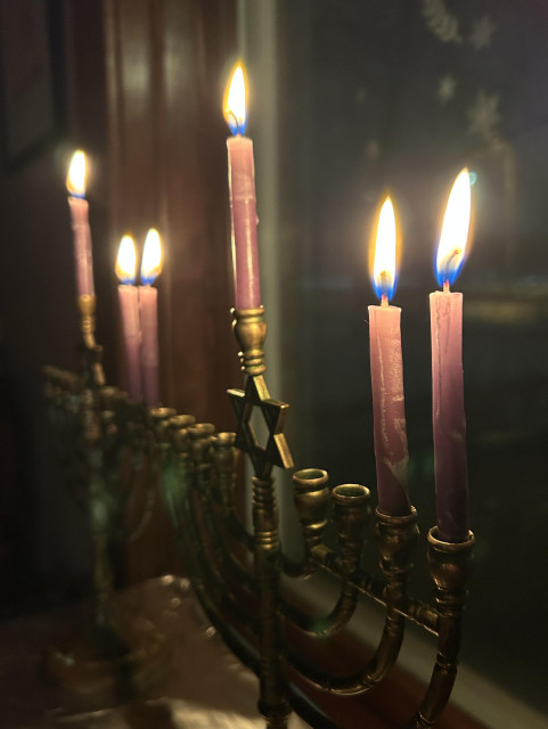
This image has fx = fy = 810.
**How far is the brass menorah located at column 109, row 512 from where the picture was taken?**
529 mm

**How far is the purple candle located at column 450, row 370 from where the picture was taken?**
258 mm

**How far is the star of david ornament located at column 272, row 424 from where the picture was taken?**
324 mm

**How far is the menorah base located at column 107, row 663 from where the picture was taken?**
476 mm

**How far is it from the purple candle located at column 450, row 370 over to the star of david ornament located at column 272, row 424?**
90 mm

**What gripper opening do I need for the purple candle located at column 450, row 370?**
9 mm

